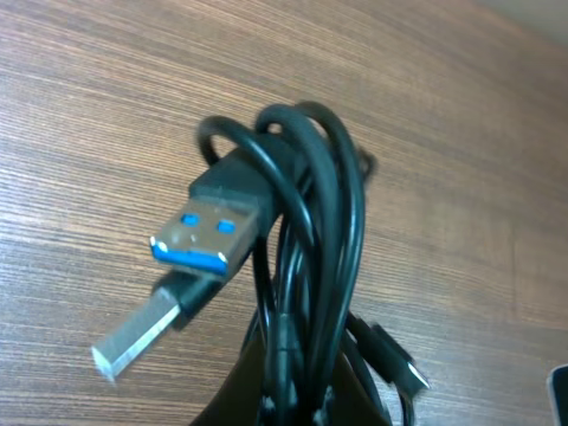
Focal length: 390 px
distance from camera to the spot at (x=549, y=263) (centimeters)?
Depth: 37.6 centimeters.

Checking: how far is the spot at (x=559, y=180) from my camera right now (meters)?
The depth is 0.420 meters.

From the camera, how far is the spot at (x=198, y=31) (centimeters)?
I'd estimate 31.0 centimeters.

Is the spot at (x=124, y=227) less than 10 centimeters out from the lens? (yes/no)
no

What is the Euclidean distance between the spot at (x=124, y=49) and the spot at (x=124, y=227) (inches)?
The distance is about 5.3 inches.

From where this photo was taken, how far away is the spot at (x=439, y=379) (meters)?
Maybe 0.293 meters.

